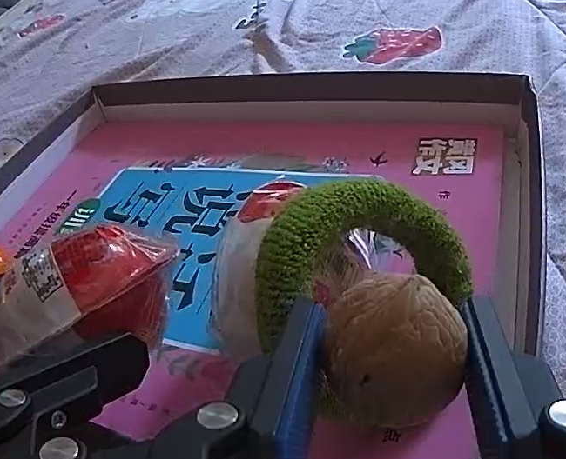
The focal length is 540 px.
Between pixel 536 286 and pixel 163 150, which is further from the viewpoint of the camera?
pixel 163 150

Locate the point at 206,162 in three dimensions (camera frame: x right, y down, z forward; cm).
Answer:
(-4.5, -3.8, 31.0)

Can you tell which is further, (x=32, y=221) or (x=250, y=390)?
(x=32, y=221)

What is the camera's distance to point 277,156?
0.971ft

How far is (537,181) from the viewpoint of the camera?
0.194 metres

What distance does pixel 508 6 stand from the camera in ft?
1.250

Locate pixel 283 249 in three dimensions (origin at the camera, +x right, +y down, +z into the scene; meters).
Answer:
(0.000, 0.006, 0.154)

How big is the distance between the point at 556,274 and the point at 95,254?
0.170m

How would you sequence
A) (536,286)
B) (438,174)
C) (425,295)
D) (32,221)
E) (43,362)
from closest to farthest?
1. (425,295)
2. (43,362)
3. (536,286)
4. (438,174)
5. (32,221)

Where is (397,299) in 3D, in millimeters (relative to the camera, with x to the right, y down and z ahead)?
(22, 14, 103)

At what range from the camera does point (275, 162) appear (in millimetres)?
293

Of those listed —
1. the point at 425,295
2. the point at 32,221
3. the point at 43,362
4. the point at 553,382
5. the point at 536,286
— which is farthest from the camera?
the point at 32,221

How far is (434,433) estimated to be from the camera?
15.4 centimetres

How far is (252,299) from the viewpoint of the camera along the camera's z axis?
0.516 feet

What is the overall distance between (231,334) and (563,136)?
0.677 feet

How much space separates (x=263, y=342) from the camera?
15.1 centimetres

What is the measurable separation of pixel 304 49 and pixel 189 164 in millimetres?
154

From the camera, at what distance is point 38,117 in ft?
1.319

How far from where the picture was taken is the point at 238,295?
0.532 feet

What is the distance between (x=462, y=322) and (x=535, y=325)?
0.059 metres

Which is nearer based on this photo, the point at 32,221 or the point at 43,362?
the point at 43,362

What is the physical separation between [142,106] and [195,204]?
0.124 metres

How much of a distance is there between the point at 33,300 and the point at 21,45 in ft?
1.830
